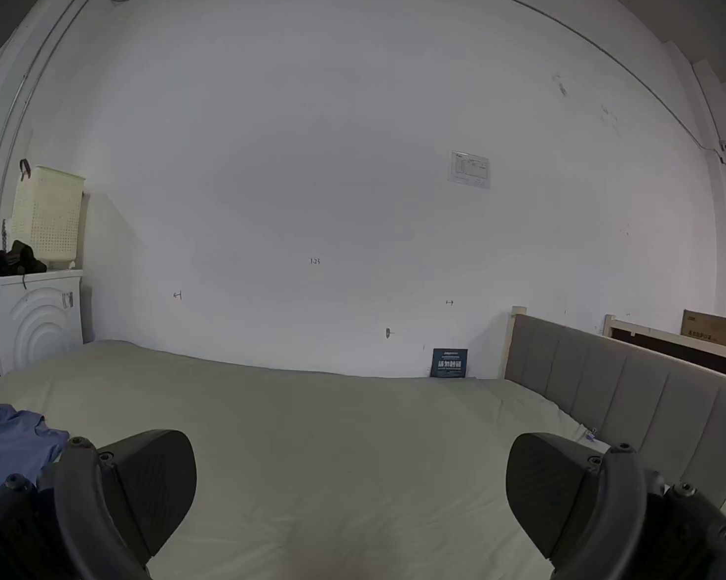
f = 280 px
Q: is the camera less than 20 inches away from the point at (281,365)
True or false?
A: False
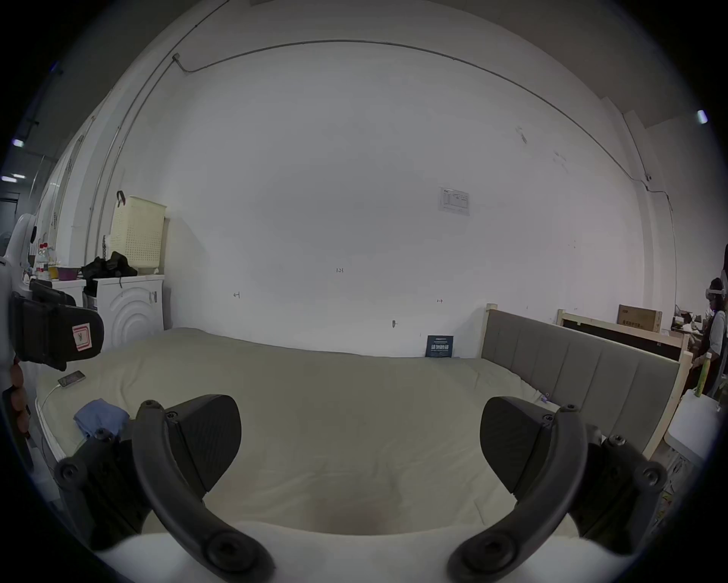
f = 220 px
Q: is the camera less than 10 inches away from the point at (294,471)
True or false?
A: False
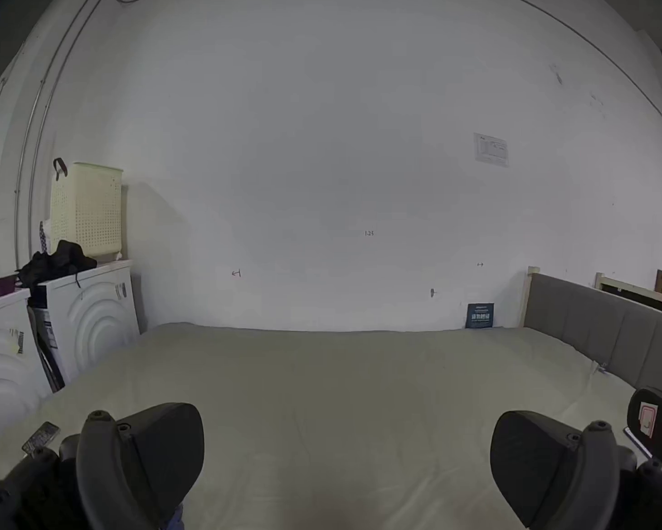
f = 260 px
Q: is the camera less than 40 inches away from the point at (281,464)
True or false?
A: True
